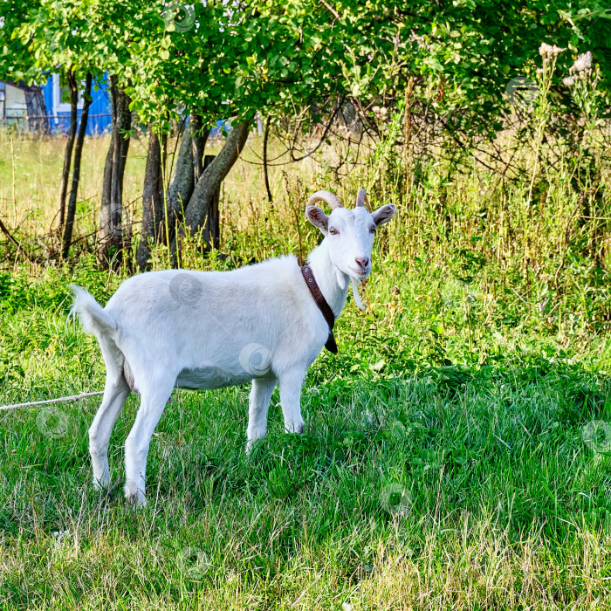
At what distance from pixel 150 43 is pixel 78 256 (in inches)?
182

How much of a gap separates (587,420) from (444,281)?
194 inches

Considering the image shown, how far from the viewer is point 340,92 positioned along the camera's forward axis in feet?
54.2

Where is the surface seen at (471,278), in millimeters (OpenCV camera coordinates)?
(1292, -207, 11766)

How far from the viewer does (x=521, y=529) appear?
21.8 feet

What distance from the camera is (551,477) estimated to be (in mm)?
7613

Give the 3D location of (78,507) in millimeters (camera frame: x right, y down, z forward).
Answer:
(-1080, 959, 7187)

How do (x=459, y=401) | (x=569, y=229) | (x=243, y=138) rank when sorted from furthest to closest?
1. (x=243, y=138)
2. (x=569, y=229)
3. (x=459, y=401)

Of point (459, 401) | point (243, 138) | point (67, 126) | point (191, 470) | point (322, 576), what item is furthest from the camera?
point (67, 126)

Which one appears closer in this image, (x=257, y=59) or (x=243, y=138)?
(x=257, y=59)

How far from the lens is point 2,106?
4841 centimetres

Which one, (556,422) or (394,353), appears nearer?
(556,422)

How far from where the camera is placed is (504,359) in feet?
36.2

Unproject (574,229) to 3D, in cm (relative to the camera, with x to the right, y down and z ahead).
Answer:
(244, -69, 1370)

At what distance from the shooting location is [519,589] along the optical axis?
598 cm

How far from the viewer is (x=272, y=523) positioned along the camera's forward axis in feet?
22.1

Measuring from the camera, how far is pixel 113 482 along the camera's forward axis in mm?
7723

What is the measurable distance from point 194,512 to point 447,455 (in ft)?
5.58

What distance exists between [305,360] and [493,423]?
1270 mm

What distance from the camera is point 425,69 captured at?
43.9 ft

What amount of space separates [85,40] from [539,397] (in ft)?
21.5

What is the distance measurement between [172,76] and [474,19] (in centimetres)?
289

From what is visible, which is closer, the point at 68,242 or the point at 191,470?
the point at 191,470
